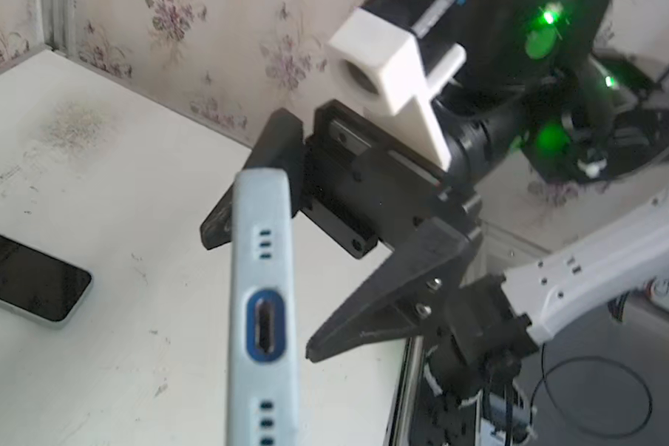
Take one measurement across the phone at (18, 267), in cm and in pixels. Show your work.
True span ≈ 6.7 cm
Edge pixels: (2, 305), (27, 246)
Apparent span = √((27 - 2)² + (305 - 246)²) = 64 px
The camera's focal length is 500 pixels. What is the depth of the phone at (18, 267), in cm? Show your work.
Depth = focal length × true span / apparent span = 500 × 6.7 / 64 = 52.3 cm
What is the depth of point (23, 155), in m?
0.68
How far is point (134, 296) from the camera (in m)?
0.58
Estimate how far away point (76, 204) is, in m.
0.65
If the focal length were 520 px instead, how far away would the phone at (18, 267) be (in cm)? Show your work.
Depth = focal length × true span / apparent span = 520 × 6.7 / 64 = 54.4 cm
